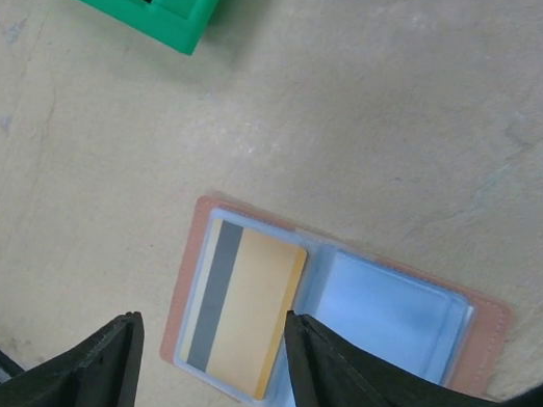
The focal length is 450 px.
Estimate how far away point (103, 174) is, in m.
0.304
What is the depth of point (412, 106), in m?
0.204
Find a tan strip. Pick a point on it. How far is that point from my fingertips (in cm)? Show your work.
Where the fingertips would meet: at (214, 305), depth: about 14.8 cm
Tan strip: at (265, 261), depth: about 23.1 cm
Ahead = object depth - fingertip depth = 23.1 - 14.8 = 8.3 cm
Right of the fingertips: about 2.5 cm
Down from the fingertips: about -0.8 cm
Straight-line distance = sqrt(ahead^2 + right^2 + down^2) = sqrt(8.3^2 + 2.5^2 + (-0.8)^2) = 8.7 cm
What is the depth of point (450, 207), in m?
0.197
